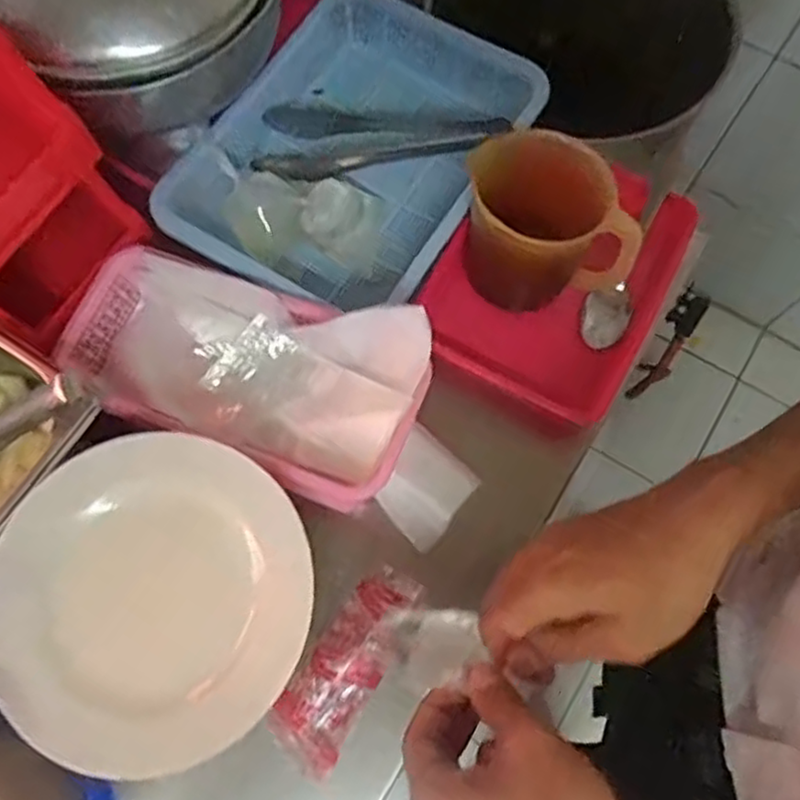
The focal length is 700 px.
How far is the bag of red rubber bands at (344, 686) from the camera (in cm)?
49.6
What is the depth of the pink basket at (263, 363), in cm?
52.8
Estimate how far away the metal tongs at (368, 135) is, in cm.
60.9
